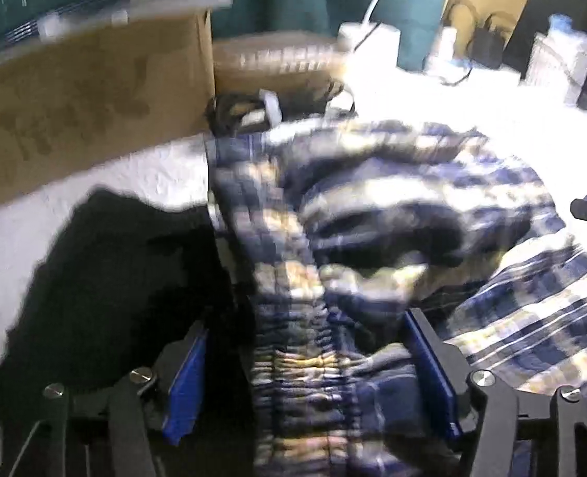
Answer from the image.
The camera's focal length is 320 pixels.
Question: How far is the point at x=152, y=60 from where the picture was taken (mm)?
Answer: Approximately 189 millimetres.

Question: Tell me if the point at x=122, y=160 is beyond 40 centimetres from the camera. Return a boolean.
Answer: False

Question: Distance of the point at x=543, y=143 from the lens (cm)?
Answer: The point at x=543, y=143 sits about 28.3 centimetres away.

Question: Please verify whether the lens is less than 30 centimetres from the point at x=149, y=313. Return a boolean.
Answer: True

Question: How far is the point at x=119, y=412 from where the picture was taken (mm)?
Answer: Roughly 58 millimetres.

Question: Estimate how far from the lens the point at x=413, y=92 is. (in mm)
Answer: 339 millimetres or so.

